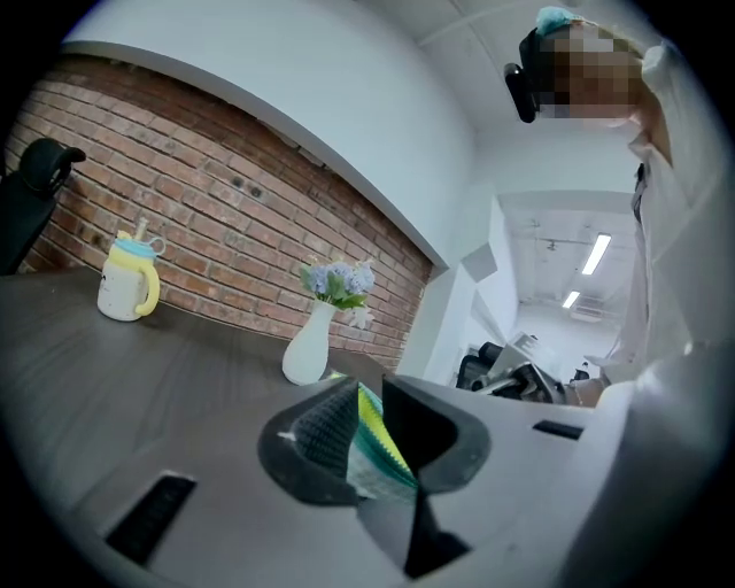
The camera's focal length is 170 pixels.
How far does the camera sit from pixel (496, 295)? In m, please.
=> 2.051 m.
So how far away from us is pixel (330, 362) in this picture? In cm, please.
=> 57.8 cm.
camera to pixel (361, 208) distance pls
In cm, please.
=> 74.7 cm.
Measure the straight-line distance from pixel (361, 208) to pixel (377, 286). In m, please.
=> 0.386 m.
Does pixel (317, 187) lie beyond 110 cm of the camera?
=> No.
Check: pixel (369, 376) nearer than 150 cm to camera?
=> Yes.
